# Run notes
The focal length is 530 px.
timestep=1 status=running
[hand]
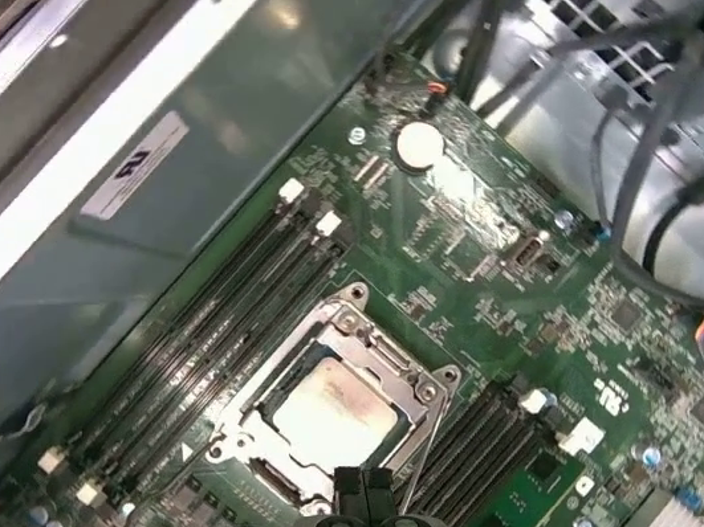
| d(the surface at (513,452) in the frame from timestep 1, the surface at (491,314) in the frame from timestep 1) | 6 centimeters |
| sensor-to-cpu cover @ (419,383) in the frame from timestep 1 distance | 23 centimeters |
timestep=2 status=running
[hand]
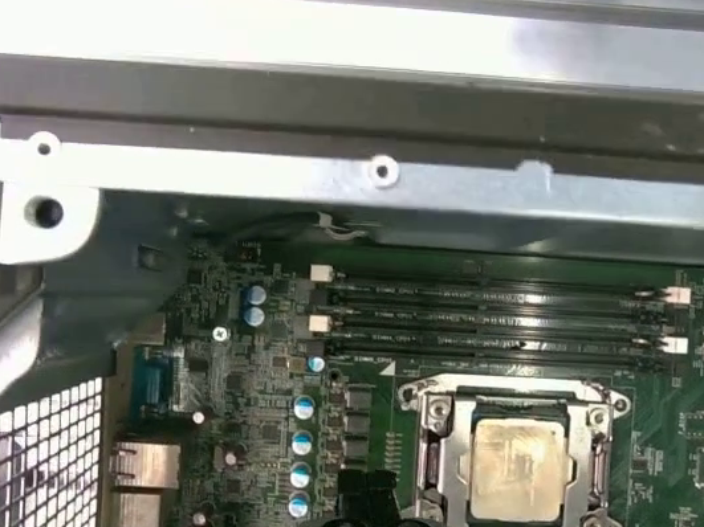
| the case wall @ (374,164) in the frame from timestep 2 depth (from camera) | 8 centimeters |
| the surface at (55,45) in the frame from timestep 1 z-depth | 8 centimeters |
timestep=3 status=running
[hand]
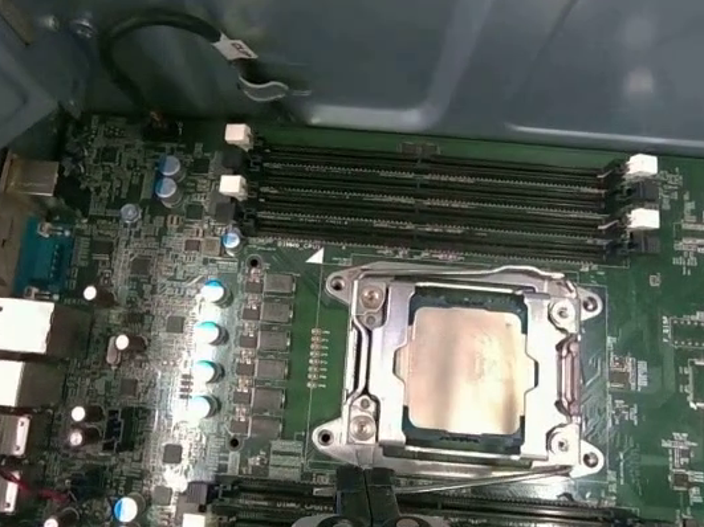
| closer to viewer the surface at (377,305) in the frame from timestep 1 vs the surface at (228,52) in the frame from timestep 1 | The surface at (228,52) in the frame from timestep 1 |
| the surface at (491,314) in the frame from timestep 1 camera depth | 24 centimeters |
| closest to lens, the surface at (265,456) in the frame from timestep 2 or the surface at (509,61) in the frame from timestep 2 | The surface at (265,456) in the frame from timestep 2 |
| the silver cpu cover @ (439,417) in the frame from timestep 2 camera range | 22 centimeters |
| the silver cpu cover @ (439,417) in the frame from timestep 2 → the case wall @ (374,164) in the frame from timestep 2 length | 17 centimeters |
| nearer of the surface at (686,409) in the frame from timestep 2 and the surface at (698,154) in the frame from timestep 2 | The surface at (698,154) in the frame from timestep 2 |
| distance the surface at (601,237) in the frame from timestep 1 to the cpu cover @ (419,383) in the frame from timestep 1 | 11 centimeters |
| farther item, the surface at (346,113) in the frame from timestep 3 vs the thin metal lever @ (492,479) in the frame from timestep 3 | The surface at (346,113) in the frame from timestep 3 |
